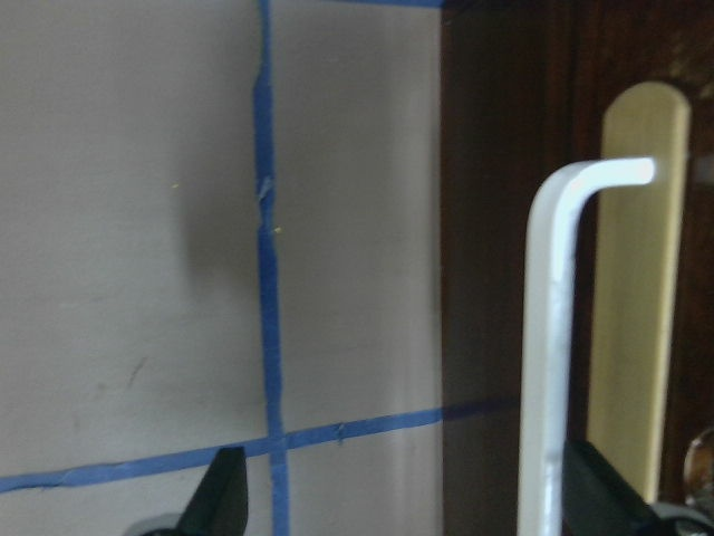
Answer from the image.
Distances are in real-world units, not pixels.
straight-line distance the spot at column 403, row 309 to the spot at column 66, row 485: 20.4 cm
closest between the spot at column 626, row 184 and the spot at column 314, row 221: the spot at column 626, row 184
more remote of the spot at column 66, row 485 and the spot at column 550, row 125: the spot at column 66, row 485
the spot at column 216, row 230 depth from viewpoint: 27.2 cm
